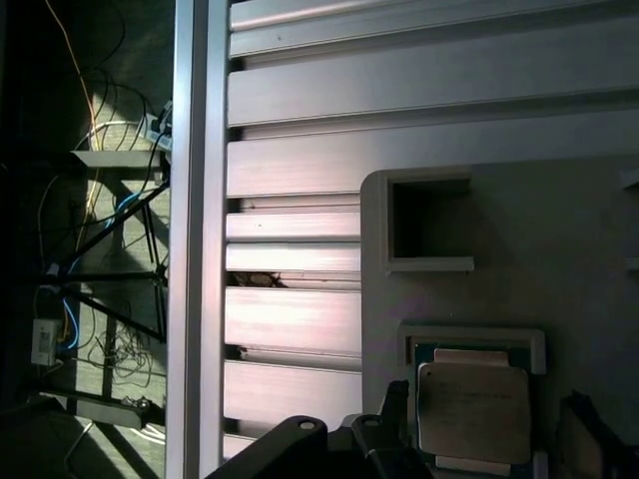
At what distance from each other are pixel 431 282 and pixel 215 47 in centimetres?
19.2

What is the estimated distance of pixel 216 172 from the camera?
9.60 inches

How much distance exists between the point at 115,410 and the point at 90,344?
0.673 feet

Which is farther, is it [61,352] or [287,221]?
[61,352]

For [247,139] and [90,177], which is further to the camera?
[90,177]

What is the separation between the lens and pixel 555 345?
0.582ft

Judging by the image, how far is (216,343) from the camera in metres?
0.242

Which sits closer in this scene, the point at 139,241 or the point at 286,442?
the point at 286,442

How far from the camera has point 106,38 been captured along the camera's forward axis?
117.8 cm

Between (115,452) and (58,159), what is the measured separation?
90.2cm

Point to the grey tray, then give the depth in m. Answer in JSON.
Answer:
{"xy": [560, 249], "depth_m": 0.180}

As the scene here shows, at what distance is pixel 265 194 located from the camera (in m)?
0.228

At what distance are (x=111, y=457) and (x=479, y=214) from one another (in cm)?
136.3

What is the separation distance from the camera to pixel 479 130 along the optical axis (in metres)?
0.188

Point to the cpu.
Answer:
(472, 415)

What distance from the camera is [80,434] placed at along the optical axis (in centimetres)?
117.3

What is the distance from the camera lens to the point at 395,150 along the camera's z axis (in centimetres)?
20.1

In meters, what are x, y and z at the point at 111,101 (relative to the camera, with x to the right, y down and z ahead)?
(-0.618, -0.429, 1.167)

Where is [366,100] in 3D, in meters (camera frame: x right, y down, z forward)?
(0.025, -0.076, 0.206)
